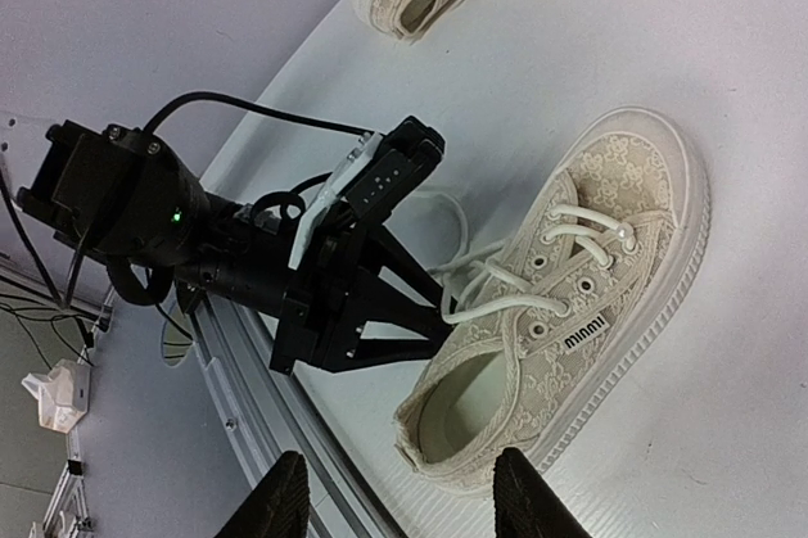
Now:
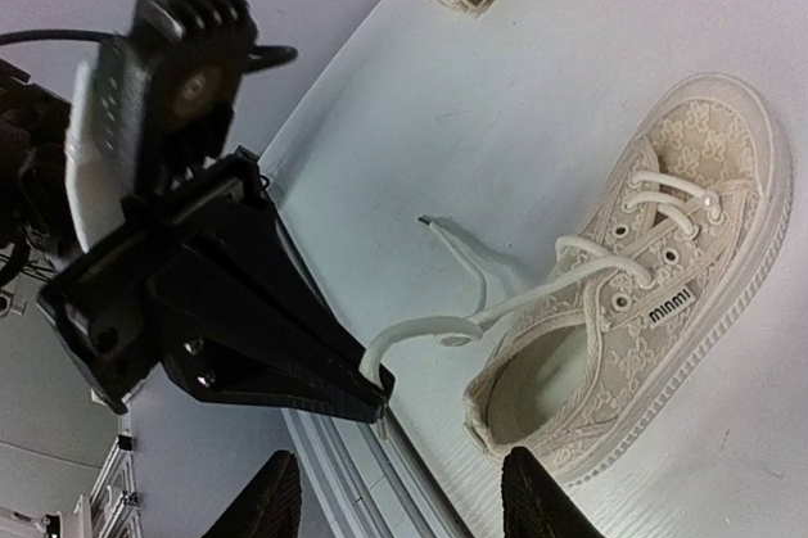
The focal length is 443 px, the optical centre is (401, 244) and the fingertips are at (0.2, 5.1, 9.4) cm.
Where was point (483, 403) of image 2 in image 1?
[413, 425]
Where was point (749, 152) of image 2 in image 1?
[665, 184]
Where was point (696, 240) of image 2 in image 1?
[611, 270]
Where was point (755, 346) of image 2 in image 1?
[674, 362]
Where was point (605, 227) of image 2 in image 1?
[525, 259]
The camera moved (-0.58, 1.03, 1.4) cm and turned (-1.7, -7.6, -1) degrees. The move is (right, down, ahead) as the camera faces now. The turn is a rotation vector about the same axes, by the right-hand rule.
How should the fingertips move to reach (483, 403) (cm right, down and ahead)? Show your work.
Same point in image 1: (413, 425)
Lens distortion: too large to triangulate
Depth ~ 18.0 cm
Right of the camera ~ 3.5 cm
Down from the camera ~ 6.8 cm
From the fingertips = (right, down, depth) - fingertips = (3.5, 6.8, 18.0) - (0.2, 5.1, 9.4) = (3.3, 1.7, 8.6) cm
Between the fingers? no
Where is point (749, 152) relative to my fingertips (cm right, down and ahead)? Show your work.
Same point in image 1: (665, 184)
Lens distortion: too large to triangulate
Depth ~ 16.3 cm
Right of the camera ~ 16.6 cm
Down from the camera ~ -4.4 cm
From the fingertips = (right, down, depth) - fingertips = (16.6, -4.4, 16.3) - (0.2, 5.1, 9.4) = (16.4, -9.5, 6.9) cm
Between the fingers? no
